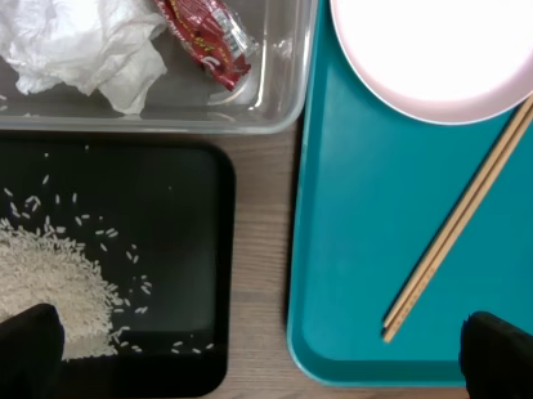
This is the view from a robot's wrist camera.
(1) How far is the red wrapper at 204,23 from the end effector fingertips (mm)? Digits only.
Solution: 220
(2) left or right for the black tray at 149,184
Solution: left
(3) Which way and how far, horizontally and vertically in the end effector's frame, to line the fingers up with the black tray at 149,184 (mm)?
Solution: left by 84 / down by 67
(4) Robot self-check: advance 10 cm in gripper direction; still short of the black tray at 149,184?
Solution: Yes.
